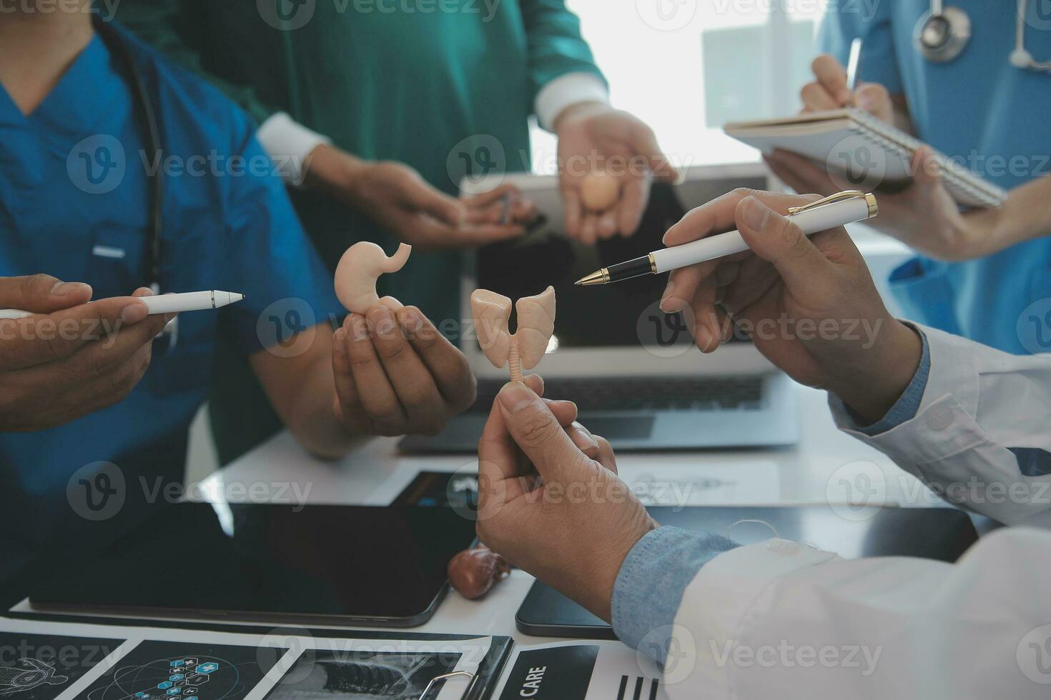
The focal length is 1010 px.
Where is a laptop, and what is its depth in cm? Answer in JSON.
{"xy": [624, 333], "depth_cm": 86.8}
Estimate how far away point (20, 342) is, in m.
0.510
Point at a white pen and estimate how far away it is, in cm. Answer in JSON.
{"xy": [736, 243], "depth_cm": 50.3}
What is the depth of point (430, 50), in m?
0.967
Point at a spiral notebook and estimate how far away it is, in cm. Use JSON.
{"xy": [862, 150], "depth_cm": 66.3}
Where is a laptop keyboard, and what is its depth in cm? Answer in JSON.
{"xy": [644, 393], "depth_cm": 81.6}
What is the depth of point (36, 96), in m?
0.677
